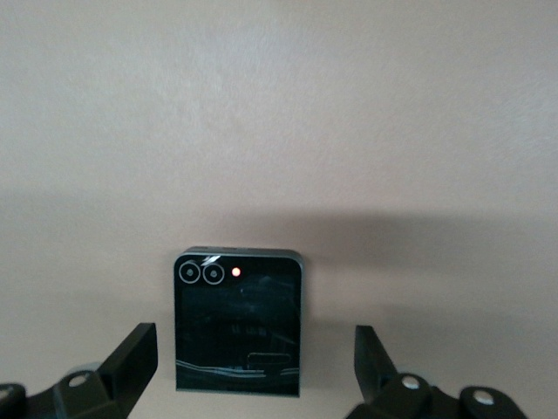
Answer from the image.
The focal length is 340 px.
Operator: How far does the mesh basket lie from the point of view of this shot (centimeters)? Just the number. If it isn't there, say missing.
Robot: missing
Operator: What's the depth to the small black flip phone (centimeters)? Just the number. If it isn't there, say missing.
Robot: 18.8
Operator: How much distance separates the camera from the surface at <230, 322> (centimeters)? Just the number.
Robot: 18.8
